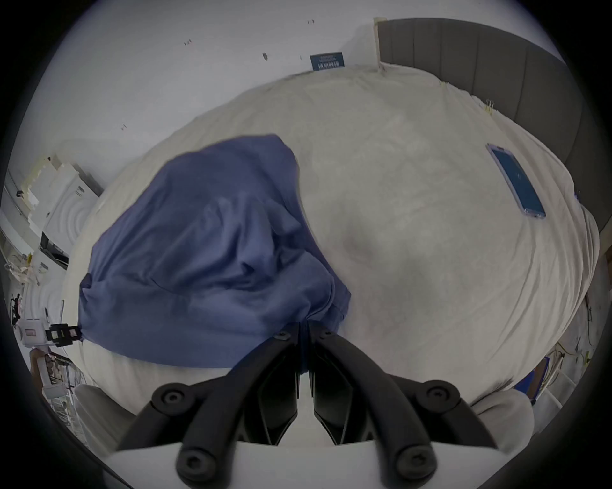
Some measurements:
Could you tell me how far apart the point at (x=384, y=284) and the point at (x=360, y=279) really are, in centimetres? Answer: Roughly 2.1 centimetres.
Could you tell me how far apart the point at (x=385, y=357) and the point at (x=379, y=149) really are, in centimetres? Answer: Roughly 23.9 centimetres.
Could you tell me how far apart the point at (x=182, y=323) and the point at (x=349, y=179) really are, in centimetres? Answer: Roughly 24.2 centimetres.
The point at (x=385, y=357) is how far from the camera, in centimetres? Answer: 11.1 centimetres from the camera.
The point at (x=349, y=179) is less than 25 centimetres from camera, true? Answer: yes
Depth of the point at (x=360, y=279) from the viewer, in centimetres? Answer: 14.4 centimetres.
